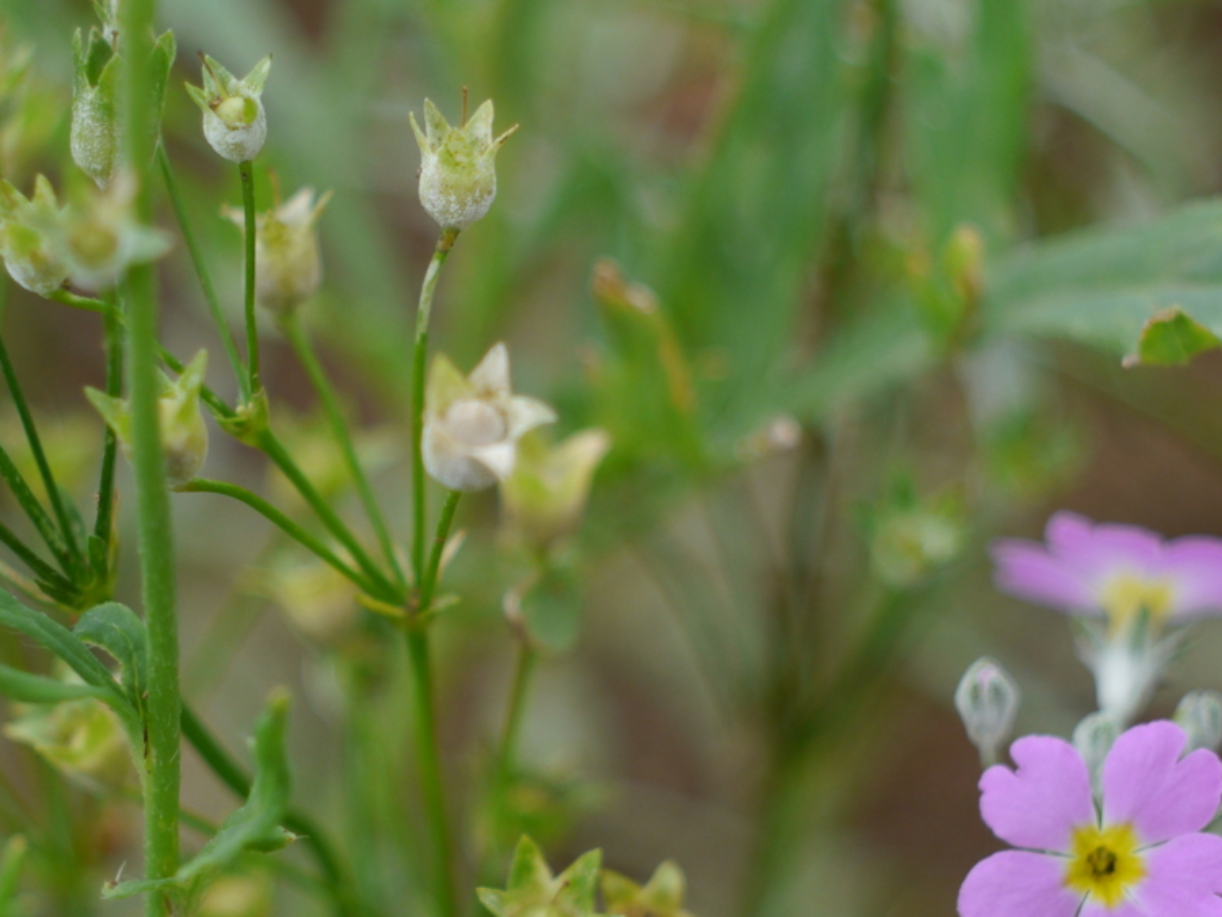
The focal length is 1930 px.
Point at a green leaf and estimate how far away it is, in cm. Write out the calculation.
Pixel: (248, 816)
Endpoints: (129, 896), (289, 700)
Apparent size = √((289 − 129)² + (896 − 700)²) = 253 px
Real size ≈ 1.0 cm
Distance from the camera = focal length × real size ÷ apparent size = 1930 × 1.0 ÷ 253 = 7.6 cm
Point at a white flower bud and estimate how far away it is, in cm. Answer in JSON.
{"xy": [475, 423], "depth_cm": 8.8}
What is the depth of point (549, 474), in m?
0.109
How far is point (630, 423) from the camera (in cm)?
13.5
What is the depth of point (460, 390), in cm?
8.9
